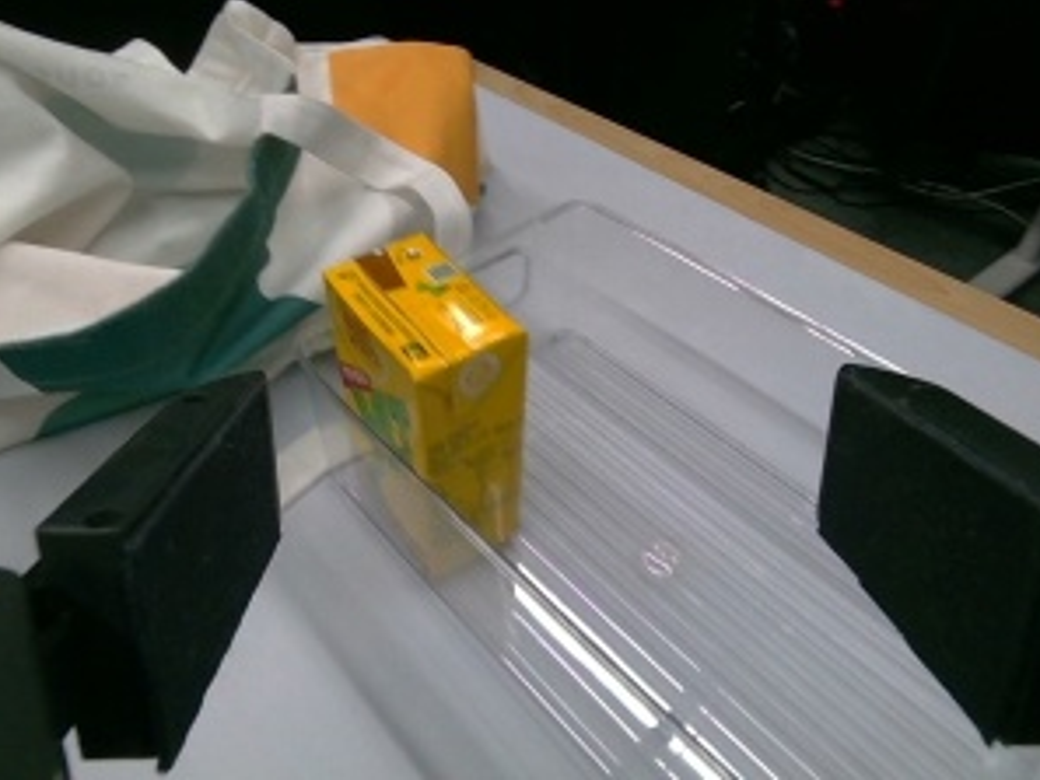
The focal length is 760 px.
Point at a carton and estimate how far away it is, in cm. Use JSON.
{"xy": [432, 379], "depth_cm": 22.4}
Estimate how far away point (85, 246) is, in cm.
41.0
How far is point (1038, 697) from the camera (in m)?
0.071
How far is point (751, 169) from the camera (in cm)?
190.0
